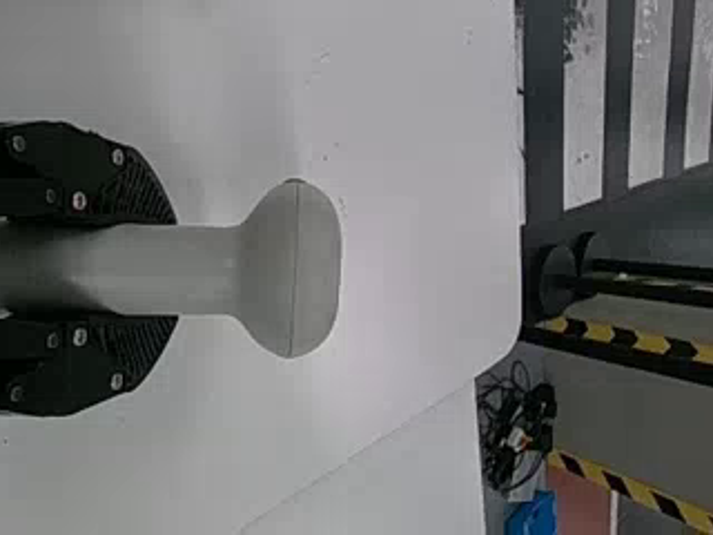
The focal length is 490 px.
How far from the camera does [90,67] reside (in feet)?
0.669

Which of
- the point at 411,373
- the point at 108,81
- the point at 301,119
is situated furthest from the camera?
the point at 411,373

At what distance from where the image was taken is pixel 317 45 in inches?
11.15

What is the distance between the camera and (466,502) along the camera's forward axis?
526 mm

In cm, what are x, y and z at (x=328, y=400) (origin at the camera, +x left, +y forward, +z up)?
(1.9, 32.4, -8.9)

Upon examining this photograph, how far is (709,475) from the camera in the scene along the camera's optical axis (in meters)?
1.837

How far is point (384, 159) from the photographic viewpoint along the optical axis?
332 millimetres

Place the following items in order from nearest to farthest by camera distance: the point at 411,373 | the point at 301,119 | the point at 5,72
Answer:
the point at 5,72 → the point at 301,119 → the point at 411,373

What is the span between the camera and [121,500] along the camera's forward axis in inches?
9.27

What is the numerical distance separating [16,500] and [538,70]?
208.0cm

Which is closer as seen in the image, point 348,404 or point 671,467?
point 348,404

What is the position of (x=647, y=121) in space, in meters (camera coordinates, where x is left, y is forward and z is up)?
(-1.585, 2.720, 0.800)

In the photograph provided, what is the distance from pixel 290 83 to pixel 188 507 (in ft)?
0.803

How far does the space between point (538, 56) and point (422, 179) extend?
1.812m

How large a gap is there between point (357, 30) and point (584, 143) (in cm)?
223.1

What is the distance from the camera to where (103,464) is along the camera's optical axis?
227mm

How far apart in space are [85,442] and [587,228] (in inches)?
98.35

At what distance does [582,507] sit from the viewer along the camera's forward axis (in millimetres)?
2299

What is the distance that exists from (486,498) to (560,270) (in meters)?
0.997

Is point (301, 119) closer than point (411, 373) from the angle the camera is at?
Yes

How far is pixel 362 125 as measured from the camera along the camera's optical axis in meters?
0.314

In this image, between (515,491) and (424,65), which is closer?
(424,65)

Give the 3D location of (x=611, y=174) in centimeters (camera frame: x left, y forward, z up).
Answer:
(-127.4, 248.9, 46.5)
